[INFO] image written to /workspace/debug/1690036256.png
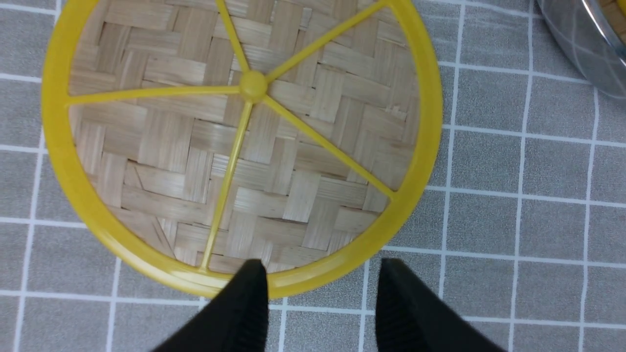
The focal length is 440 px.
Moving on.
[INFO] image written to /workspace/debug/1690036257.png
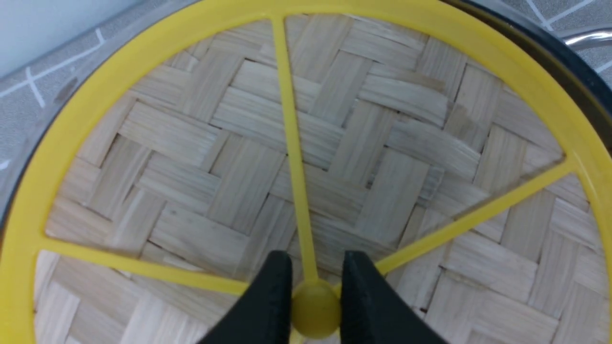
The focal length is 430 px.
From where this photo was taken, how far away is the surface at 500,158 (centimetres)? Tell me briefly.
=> It's about 13.4 cm away.
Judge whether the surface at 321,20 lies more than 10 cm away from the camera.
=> Yep.
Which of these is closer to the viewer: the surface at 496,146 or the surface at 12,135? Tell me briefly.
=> The surface at 496,146 is nearer the lens.
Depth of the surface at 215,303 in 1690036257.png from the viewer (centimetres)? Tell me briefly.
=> It's about 12.0 cm away.
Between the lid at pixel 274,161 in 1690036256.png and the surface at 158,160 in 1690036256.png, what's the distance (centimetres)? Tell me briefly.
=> Around 5.8 cm.
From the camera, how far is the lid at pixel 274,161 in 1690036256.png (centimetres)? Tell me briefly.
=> Approximately 22.7 cm.
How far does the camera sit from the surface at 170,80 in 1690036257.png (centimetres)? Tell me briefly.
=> Its depth is about 14.0 cm.
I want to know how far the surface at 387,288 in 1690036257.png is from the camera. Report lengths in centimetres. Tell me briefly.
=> Looks like 9.4 cm.
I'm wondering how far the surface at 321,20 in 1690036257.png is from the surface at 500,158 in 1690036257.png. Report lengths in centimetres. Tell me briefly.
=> approx 7.2 cm
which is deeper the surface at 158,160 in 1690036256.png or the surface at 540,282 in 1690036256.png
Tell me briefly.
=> The more distant is the surface at 540,282 in 1690036256.png.
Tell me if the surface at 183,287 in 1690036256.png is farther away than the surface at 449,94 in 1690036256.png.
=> Nope.
